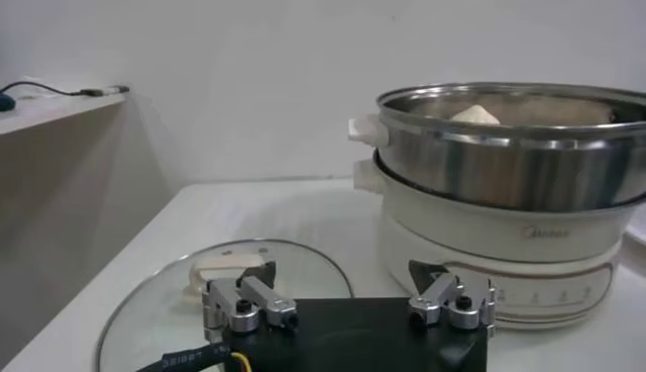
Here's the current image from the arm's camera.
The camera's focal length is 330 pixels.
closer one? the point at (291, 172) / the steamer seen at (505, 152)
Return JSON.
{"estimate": "steamer seen at (505, 152)"}
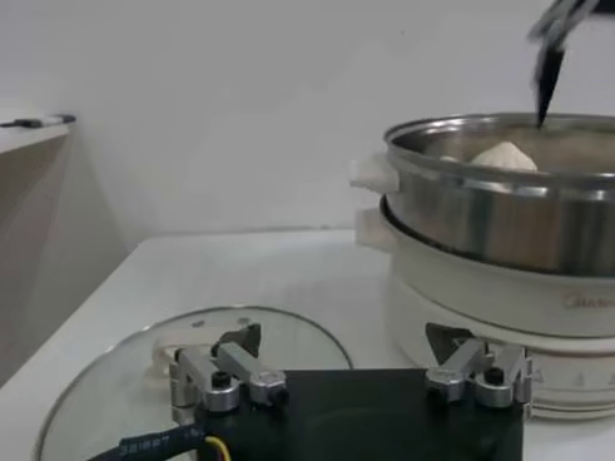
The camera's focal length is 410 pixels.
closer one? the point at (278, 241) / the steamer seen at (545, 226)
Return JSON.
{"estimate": "steamer seen at (545, 226)"}
